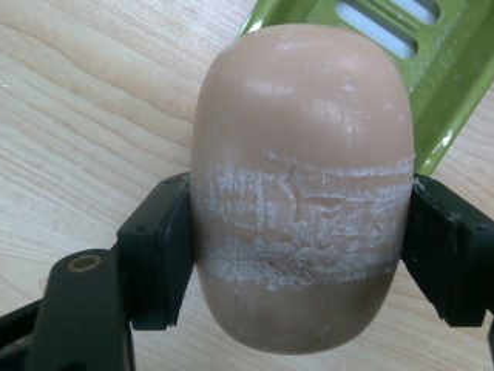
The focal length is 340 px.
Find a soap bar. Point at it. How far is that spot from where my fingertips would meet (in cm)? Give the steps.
Where the fingertips would meet: pixel (303, 204), depth: about 11.2 cm
Soap bar: pixel (301, 170), depth: about 7.2 cm
Ahead = object depth - fingertip depth = 7.2 - 11.2 = -4.0 cm
Right of the fingertips: about -0.4 cm
Down from the fingertips: about -1.0 cm
Distance = sqrt(ahead^2 + right^2 + down^2) = sqrt((-4.0)^2 + (-0.4)^2 + (-1.0)^2) = 4.1 cm
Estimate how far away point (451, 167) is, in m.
0.171
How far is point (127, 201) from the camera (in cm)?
16.5
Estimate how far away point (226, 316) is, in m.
0.086
